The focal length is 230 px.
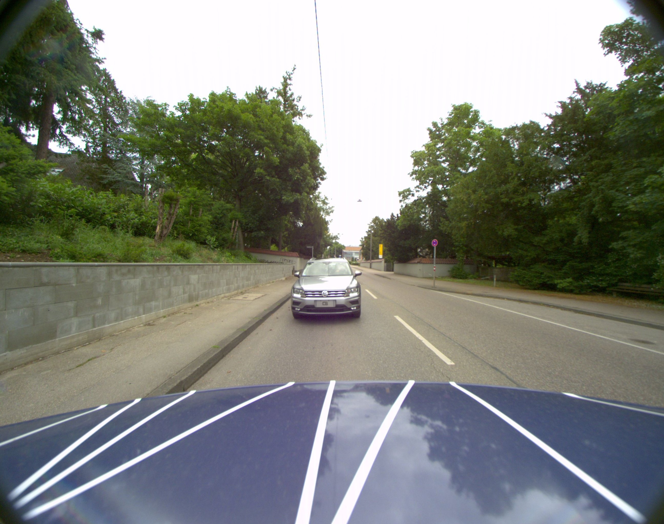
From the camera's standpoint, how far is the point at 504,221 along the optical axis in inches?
555

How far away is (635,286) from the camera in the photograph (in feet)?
33.3

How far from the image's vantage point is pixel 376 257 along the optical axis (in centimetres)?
5110

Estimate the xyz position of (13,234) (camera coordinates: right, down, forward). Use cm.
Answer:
(-705, -67, 513)

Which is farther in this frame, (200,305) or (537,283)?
(537,283)

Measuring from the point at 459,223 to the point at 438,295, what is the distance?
6.84m

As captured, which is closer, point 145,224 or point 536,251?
point 145,224

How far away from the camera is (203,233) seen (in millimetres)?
11057

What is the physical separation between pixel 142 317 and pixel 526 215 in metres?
17.4

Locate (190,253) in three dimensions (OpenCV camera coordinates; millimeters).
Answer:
(-5210, -410, 8519)

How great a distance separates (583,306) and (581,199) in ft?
20.4

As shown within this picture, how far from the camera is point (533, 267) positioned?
13772mm

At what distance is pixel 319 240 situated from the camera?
1084 inches

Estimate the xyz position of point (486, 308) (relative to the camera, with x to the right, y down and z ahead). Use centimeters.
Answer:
(558, 161, 851)

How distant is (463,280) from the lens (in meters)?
21.4

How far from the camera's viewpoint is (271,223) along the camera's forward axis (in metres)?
18.9

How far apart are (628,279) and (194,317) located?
1720 cm

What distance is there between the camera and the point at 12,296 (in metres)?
2.82

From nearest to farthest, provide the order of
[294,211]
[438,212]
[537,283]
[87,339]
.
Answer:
[87,339], [537,283], [294,211], [438,212]

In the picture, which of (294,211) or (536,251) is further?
(294,211)

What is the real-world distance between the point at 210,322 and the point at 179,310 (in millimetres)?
954

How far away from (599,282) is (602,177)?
5003 millimetres

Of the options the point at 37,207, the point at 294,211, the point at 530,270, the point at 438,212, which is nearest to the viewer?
the point at 37,207
